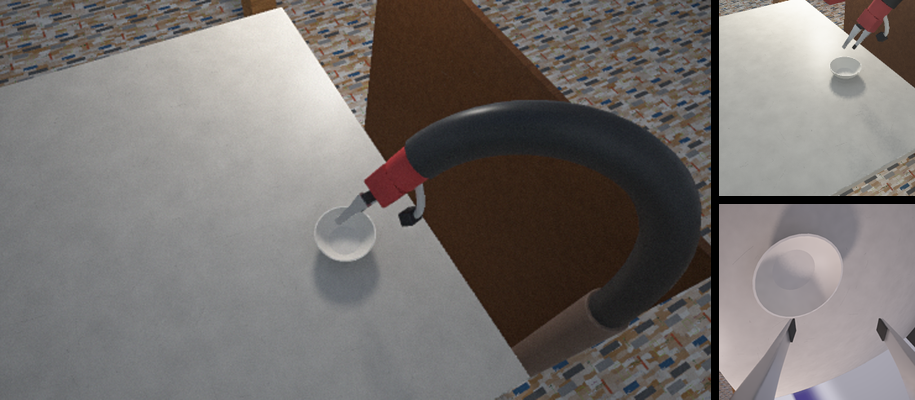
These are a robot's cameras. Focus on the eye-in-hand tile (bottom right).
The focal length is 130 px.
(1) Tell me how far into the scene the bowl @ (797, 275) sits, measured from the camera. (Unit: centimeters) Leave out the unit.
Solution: 20.0
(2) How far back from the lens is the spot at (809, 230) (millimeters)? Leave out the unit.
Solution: 165
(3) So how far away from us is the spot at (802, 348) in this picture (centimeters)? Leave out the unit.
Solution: 35.4
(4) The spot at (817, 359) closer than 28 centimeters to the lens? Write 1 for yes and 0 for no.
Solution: 0
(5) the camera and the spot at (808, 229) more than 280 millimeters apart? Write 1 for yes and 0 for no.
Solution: 0
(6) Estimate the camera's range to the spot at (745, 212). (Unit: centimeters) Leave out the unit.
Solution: 11.5
